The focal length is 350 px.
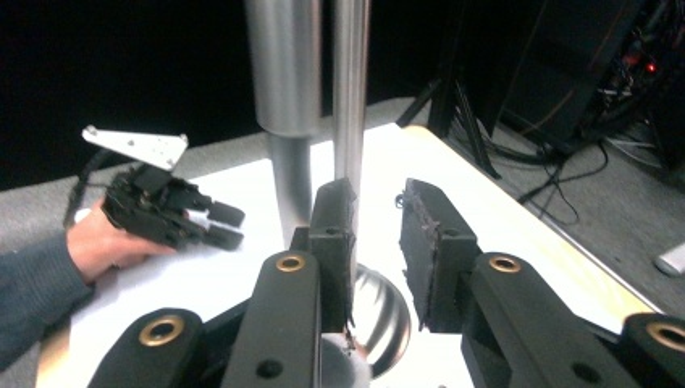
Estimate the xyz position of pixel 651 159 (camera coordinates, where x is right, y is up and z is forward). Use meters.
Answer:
(1.416, 0.161, 1.585)

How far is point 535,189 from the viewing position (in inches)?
56.01

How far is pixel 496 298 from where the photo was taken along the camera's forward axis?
0.06 meters

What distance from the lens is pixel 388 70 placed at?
64.11 inches

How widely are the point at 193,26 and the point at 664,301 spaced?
1662 millimetres

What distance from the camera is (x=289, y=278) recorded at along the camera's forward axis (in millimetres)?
67

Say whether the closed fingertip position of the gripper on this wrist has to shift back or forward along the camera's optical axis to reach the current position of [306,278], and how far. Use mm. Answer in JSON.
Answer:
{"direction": "back", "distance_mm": 46}

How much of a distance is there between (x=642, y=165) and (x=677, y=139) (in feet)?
0.76

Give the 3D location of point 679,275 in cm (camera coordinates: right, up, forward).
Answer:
(109.7, -26.2, 113.1)

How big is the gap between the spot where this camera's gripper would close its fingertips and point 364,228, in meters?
0.34

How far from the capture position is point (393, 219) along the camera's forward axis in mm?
458

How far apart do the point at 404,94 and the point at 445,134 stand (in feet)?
0.92

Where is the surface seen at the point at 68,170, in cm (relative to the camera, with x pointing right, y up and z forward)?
(-90.7, 8.0, 115.9)

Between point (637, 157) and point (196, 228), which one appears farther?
point (637, 157)

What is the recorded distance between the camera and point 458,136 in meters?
1.68

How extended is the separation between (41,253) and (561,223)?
1.48 meters

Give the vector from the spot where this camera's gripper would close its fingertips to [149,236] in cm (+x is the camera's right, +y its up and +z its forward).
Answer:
(-19.6, -3.3, 22.8)

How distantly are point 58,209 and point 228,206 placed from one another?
4.261 feet

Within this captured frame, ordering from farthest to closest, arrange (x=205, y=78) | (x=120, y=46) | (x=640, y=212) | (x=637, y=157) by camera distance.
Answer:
(x=637, y=157) → (x=640, y=212) → (x=205, y=78) → (x=120, y=46)

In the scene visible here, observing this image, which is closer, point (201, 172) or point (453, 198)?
point (453, 198)

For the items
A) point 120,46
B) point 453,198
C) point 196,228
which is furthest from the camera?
point 120,46

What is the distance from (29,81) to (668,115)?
229.2 centimetres

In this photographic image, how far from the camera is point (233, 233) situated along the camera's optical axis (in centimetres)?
38.2

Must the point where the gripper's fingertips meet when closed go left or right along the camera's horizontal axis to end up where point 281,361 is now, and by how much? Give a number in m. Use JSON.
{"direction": "left", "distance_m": 0.017}

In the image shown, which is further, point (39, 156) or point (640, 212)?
point (640, 212)

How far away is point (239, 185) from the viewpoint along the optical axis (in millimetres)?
504

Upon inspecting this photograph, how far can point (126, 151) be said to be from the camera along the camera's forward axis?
32.0 centimetres
